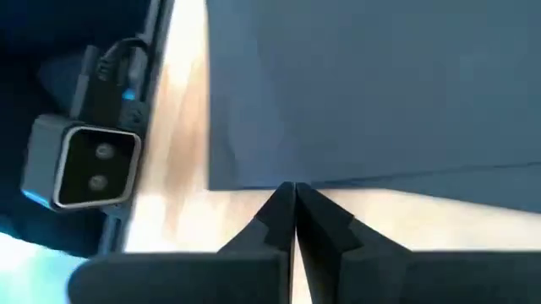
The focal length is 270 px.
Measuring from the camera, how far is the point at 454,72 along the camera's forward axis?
124 mm

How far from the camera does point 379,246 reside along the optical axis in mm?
60

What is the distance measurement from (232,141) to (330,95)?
2.41 inches

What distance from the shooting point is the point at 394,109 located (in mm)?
132

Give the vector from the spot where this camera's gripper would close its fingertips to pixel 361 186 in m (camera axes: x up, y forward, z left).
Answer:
(0.002, 0.027, -0.035)

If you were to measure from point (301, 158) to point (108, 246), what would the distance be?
151 mm

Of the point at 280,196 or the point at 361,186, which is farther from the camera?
the point at 361,186

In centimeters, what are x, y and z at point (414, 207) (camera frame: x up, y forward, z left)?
(-2.6, 12.8, -6.8)

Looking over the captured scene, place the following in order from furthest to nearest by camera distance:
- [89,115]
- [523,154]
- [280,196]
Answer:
[89,115]
[523,154]
[280,196]

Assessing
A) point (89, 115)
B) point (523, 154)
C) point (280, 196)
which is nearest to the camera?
point (280, 196)

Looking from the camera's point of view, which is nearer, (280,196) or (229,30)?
(280,196)

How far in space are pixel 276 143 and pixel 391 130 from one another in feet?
0.192

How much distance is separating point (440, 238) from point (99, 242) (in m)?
0.214

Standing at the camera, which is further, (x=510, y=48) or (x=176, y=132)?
(x=176, y=132)

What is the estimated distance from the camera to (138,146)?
171mm

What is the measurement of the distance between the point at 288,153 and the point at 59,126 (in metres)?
0.115

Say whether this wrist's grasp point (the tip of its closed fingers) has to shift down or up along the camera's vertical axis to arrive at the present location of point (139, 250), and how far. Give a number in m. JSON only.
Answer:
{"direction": "down", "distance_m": 0.047}

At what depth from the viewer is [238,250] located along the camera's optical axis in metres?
0.057

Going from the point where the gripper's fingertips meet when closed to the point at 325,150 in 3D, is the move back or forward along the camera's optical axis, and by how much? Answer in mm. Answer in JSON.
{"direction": "forward", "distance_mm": 33}

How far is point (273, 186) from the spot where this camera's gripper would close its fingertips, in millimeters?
43

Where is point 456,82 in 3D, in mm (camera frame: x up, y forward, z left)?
(32, 124, -85)

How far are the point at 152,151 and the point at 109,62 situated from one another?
0.058 metres

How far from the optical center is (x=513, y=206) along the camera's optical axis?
4.54 inches

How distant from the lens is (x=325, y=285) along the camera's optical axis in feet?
0.220

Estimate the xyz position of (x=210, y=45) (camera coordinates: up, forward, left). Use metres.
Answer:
(0.066, 0.168, 0.036)

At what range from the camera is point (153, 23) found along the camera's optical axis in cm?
18.4

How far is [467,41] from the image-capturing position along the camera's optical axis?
12.3 centimetres
